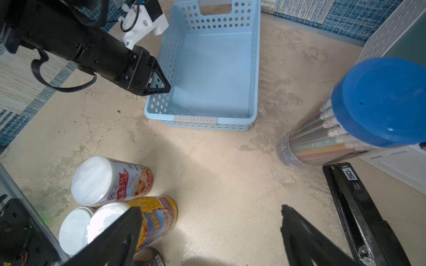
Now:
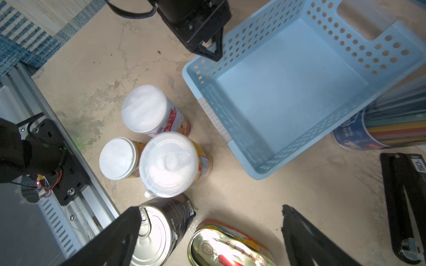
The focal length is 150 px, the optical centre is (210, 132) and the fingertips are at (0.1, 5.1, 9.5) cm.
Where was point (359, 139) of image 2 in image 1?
[294, 161]
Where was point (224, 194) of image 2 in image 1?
[193, 239]
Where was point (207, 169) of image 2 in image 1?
[164, 221]
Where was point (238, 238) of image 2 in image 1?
out of view
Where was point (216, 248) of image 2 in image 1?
out of view
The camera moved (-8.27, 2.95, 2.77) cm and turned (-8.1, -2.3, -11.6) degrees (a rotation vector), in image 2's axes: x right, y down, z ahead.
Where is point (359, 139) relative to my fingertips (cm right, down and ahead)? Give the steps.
In image 1: (294, 161)
Lens distortion: small
Without the rotation = (294, 161) rotated by (8.1, 2.3, 11.6) degrees = (294, 157)
Parallax in x = 294 − 359 = -65 px
Pixels from centre = 294 − 210 = 84 px
Depth = (focal length × move right − pixels from centre × move ahead) / parallax = (150 × (-8.27) − 84 × 2.77) / (-65) = (-1240.5 − 232.68) / (-65) = -1473.18 / (-65) = 22.7 cm
Right of the camera ≈ 22.8 cm
Down from the camera ≈ 1.0 cm
From the fingertips = (right, down, depth) − fingertips = (22.8, 1.0, 22.7) − (0.1, 5.1, 9.5) = (22.7, -4.1, 13.2) cm
Between the fingers? no
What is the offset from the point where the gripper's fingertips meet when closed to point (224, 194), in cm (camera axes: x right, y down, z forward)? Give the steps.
In image 1: (193, 239)
Lens distortion: small
Without the rotation = (193, 239) rotated by (8.1, 2.3, 11.6) degrees = (183, 205)
Parallax in x = 183 − 224 = -41 px
Pixels from centre = 183 − 210 = -27 px
Depth = (focal length × move right − pixels from centre × move ahead) / parallax = (150 × (-8.27) − (-27) × 2.77) / (-41) = (-1240.5 − (-74.79)) / (-41) = -1165.71 / (-41) = 28.4 cm
Right of the camera ≈ 2.8 cm
Down from the camera ≈ 11.1 cm
From the fingertips = (right, down, depth) − fingertips = (2.8, 11.1, 28.4) − (0.1, 5.1, 9.5) = (2.7, 6.0, 18.9) cm
Between the fingers? no
